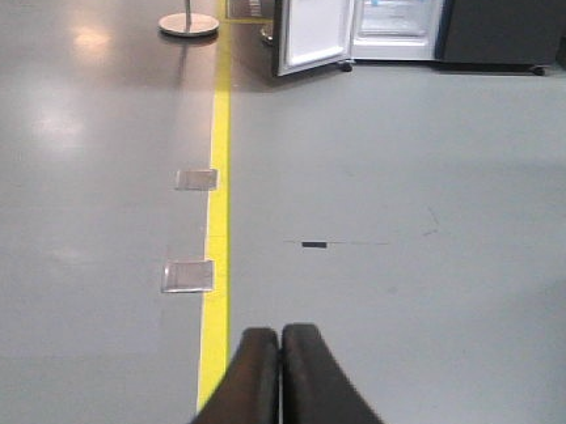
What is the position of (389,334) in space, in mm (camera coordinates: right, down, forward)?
(227, 262, 1386)

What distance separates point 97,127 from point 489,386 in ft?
4.78

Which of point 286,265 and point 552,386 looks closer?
point 552,386

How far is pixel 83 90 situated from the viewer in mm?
2363

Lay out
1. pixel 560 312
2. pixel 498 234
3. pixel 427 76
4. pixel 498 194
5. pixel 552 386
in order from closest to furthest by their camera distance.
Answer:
pixel 552 386 → pixel 560 312 → pixel 498 234 → pixel 498 194 → pixel 427 76

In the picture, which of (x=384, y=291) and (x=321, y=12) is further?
(x=321, y=12)

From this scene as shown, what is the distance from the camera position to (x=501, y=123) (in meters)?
2.28

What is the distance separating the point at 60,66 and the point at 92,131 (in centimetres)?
60.3

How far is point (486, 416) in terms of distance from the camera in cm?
121.8

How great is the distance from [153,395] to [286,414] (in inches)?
46.70

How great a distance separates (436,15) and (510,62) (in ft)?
1.20

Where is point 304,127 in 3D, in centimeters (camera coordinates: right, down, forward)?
(7.3, -28.6, 218.5)

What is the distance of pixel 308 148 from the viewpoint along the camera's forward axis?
2.07 m

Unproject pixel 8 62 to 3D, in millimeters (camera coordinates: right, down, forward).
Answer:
(-1083, -592, 2557)

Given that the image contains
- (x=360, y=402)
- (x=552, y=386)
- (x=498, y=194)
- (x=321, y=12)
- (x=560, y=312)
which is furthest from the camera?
(x=321, y=12)

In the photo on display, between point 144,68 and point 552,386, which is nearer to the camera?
point 552,386

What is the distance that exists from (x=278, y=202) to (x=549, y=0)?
151.1 cm

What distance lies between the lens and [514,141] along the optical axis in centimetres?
216.7

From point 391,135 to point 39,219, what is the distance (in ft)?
3.73

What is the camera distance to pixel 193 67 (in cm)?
259.2

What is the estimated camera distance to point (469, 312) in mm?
1454

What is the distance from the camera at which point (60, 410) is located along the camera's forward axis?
1.18 meters

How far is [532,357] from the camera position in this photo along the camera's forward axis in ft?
4.43
